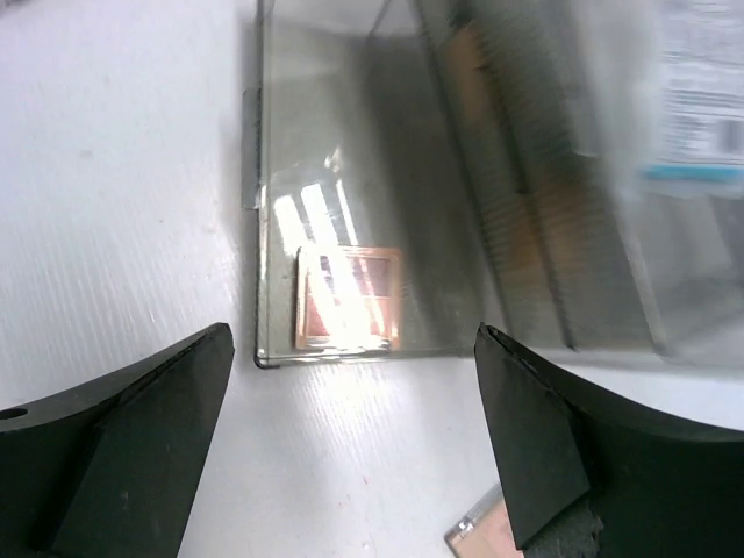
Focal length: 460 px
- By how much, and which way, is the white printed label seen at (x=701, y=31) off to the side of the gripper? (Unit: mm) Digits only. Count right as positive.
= 138
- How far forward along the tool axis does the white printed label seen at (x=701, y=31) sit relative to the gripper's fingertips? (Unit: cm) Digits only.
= 11.4
